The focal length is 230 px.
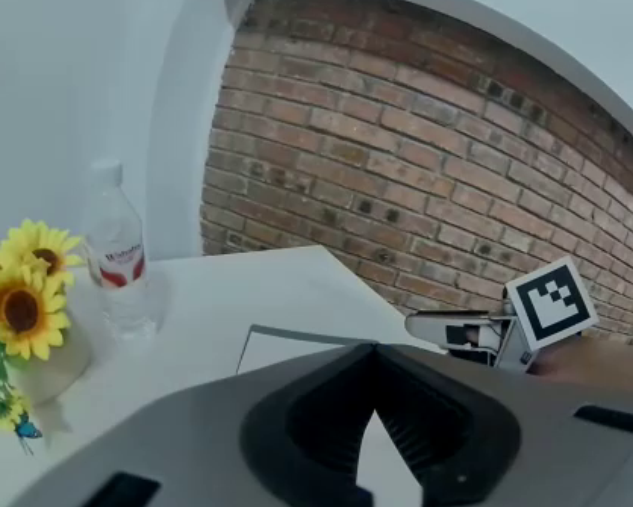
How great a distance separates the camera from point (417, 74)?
41.7 centimetres

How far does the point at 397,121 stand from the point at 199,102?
0.55 m

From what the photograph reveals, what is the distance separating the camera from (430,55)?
1.263 feet

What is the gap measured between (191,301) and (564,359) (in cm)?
49.0

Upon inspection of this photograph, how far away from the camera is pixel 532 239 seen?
47.2 cm

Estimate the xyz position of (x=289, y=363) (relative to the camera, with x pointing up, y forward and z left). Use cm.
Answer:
(-4.4, 8.9, 1.2)

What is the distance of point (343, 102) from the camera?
19.67 inches

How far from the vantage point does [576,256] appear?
17.20 inches

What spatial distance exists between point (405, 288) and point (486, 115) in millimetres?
541

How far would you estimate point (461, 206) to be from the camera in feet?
1.67

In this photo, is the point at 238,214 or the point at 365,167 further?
the point at 238,214

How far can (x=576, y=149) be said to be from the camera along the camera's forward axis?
1.079 feet

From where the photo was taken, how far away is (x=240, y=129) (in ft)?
1.98

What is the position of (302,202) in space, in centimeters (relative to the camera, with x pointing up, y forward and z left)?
(14.2, 63.4, 4.2)

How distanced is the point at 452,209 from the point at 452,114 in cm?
25.1

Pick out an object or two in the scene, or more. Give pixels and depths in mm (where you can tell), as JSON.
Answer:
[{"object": "water bottle", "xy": [121, 268]}, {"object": "notebook", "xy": [296, 348], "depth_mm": 345}]

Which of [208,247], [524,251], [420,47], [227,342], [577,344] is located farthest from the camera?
[208,247]

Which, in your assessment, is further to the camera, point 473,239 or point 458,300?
point 458,300
